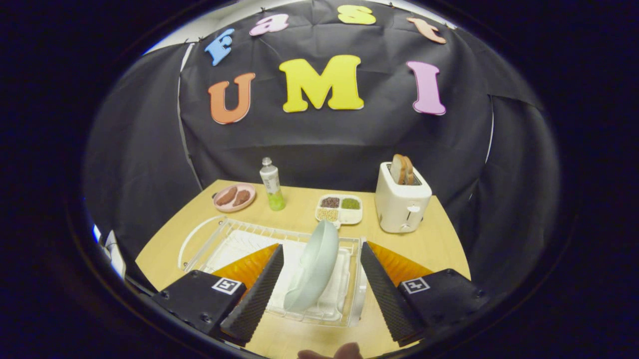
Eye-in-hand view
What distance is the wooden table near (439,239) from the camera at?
38.7cm
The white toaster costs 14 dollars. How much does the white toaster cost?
The white toaster costs 14 dollars.
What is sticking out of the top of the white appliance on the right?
Slices of bread
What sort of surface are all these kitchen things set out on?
A light wooden table
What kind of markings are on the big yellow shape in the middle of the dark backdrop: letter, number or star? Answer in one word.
Letter
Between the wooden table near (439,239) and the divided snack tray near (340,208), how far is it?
37.9cm
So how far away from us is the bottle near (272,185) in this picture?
52.9cm
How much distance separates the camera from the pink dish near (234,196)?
64.9cm
